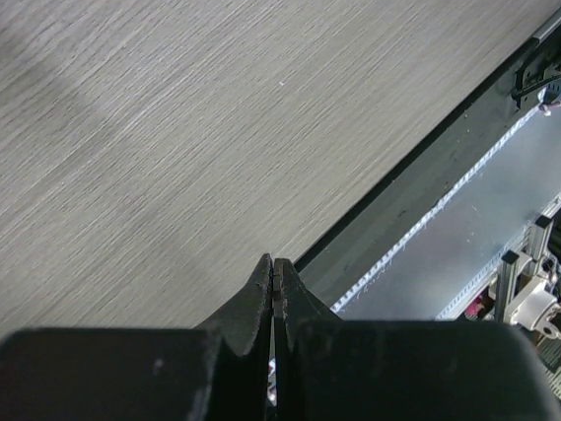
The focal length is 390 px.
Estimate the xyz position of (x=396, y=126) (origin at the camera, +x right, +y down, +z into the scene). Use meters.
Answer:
(0.117, -0.085, 0.390)

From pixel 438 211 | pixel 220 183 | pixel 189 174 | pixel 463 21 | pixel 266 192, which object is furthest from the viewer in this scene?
pixel 438 211

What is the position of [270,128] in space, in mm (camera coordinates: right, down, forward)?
(-8, -63, 298)

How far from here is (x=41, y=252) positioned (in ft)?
0.797

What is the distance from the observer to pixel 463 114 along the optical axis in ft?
1.485

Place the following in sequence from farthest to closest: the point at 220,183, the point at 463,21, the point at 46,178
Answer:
the point at 463,21
the point at 220,183
the point at 46,178

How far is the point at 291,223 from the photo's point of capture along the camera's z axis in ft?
1.209

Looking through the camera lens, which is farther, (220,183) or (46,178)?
(220,183)

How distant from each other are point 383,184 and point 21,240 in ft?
1.118

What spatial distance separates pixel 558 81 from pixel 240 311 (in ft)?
2.185

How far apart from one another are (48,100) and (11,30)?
0.035 m

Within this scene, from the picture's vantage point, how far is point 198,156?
0.274 metres

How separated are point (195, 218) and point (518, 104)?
1.495ft

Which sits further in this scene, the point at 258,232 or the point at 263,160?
the point at 258,232

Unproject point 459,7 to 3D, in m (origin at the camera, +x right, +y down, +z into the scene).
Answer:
(0.165, -0.187, 0.353)

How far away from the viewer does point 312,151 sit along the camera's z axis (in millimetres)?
337

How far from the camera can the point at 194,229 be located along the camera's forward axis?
304mm

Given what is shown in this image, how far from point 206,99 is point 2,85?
0.110 meters

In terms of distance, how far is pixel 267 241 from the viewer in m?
0.362

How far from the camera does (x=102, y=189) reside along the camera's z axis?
0.245 meters

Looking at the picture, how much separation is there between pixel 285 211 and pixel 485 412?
32.7 centimetres

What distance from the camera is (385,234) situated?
18.89 inches

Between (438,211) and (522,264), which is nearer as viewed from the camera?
(438,211)
